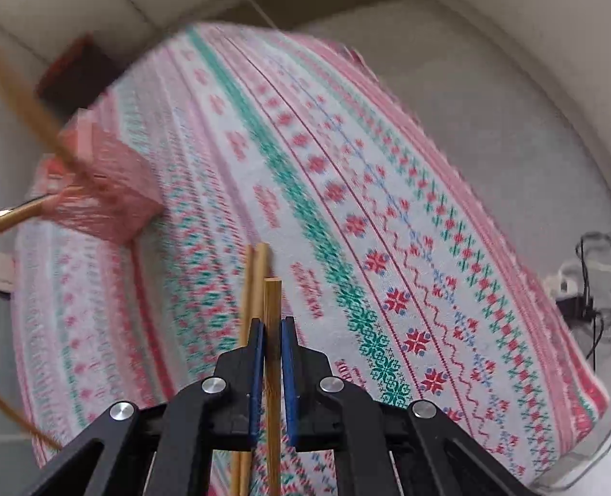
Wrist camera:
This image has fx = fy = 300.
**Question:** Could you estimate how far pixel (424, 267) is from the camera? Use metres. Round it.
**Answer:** Approx. 0.18 m.

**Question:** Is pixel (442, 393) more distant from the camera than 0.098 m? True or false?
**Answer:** True.

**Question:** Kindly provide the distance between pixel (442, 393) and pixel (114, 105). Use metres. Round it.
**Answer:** Approx. 0.50 m.

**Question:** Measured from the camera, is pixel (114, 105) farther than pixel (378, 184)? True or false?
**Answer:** True.

